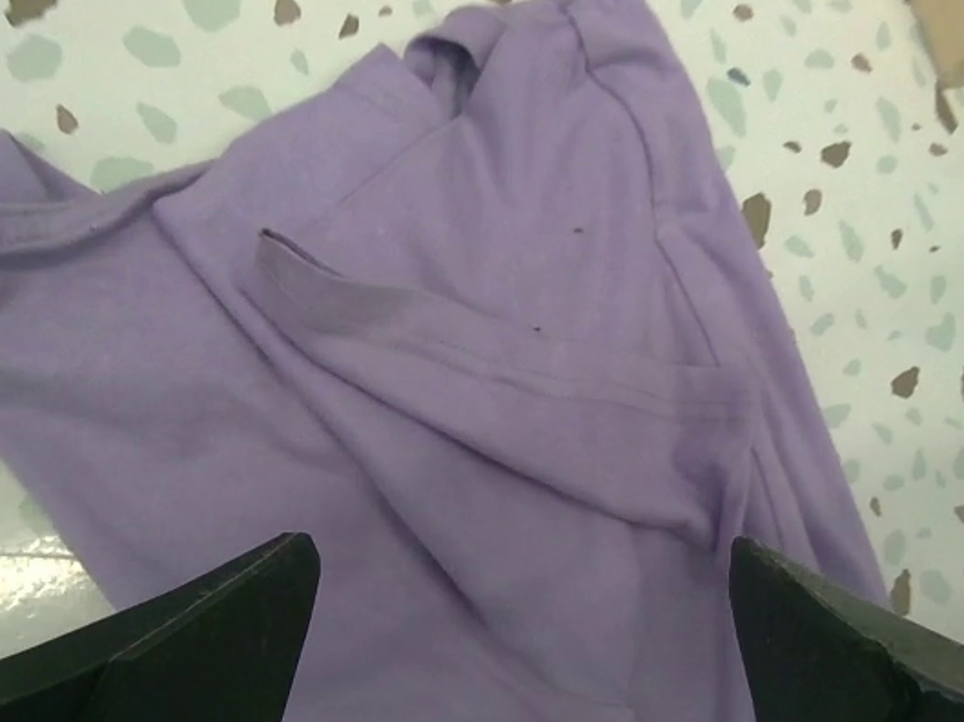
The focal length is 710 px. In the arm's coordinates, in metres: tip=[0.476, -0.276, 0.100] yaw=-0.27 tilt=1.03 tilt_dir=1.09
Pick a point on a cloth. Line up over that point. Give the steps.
Cloth: at (458, 332)
Where the gripper would land: (442, 549)
Gap right in the image: about 0.002 m
Gap up in the image: about 0.070 m
Image right, in the arm's axes = (cos(yaw), sin(yaw)) = (cos(-0.27), sin(-0.27)) = (0.964, -0.267)
Image up, in the arm's axes = (-sin(yaw), cos(yaw)) = (0.267, 0.964)
Move = gap right * image right + gap up * image up = 0.002 * (0.964, -0.267) + 0.070 * (0.267, 0.964) = (0.021, 0.067) m
Goal = tip + move = (0.476, -0.276) + (0.021, 0.067) = (0.497, -0.209) m
Length of the move = sqrt(0.021^2 + 0.067^2) = 0.070 m
Lined up already (within 0.02 m)? 0.070 >= 0.02, so no
